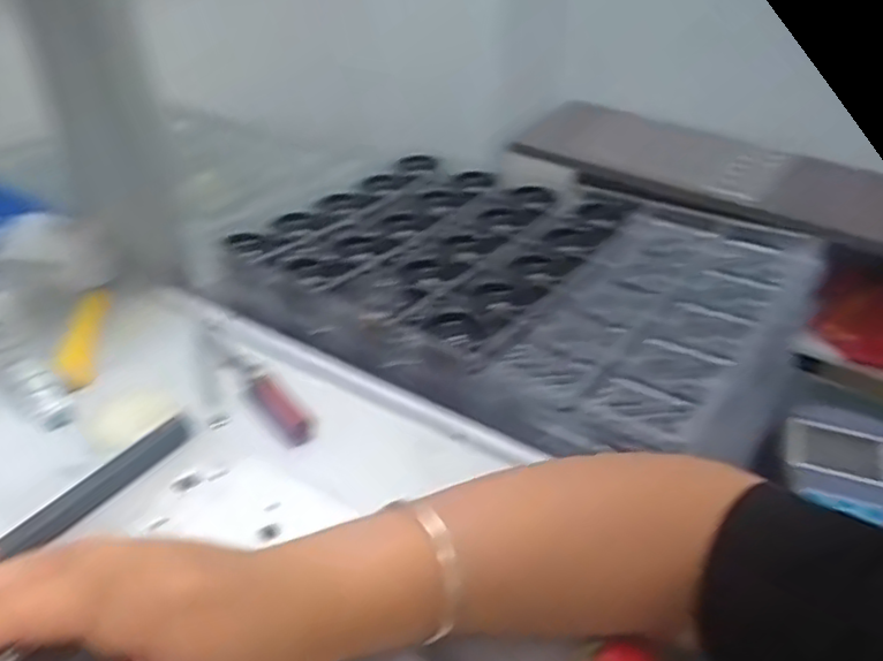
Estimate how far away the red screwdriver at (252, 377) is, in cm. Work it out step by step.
Opposite edges: (207, 324), (310, 440)
Actual size across the line of sight: about 10.7 cm
Size in pixels = sqrt((310 - 207)^2 + (440 - 324)^2) = 155 px
Focal length: about 780 px
Depth = focal length * actual size / size in pixels = 780 * 10.7 / 155 = 53.8 cm
